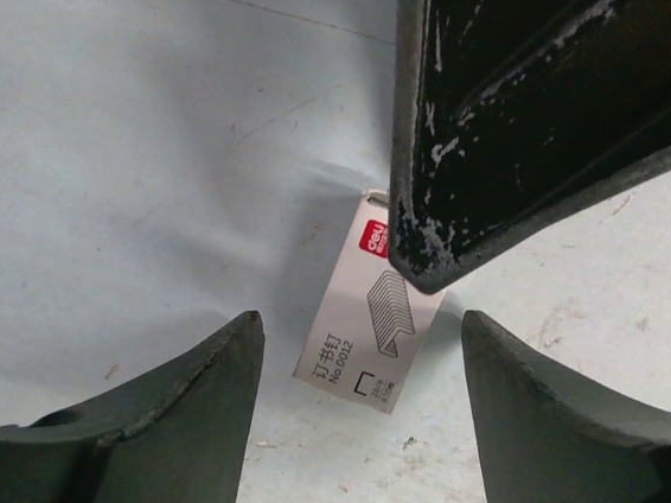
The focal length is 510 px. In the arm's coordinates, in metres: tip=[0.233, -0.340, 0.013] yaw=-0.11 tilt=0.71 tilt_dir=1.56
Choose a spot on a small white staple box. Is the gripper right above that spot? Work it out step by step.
Small white staple box: at (375, 317)
Where the gripper would land: (361, 320)
Error right in the picture ≈ 0.005 m
Error up in the picture ≈ 0.004 m
Picture right, in the arm's axes = (cos(yaw), sin(yaw)) = (cos(-0.11), sin(-0.11)) = (0.994, -0.110)
Picture up, in the arm's axes = (-sin(yaw), cos(yaw)) = (0.110, 0.994)
Move = error right × picture right + error up × picture up = 0.005 × (0.994, -0.110) + 0.004 × (0.110, 0.994) = (0.005, 0.003) m
New position = tip + move = (0.233, -0.340) + (0.005, 0.003) = (0.238, -0.337) m
Length of the move = √(0.005² + 0.003²) = 0.006 m
Lined up (within 0.02 m)? 0.006 < 0.02, so yes
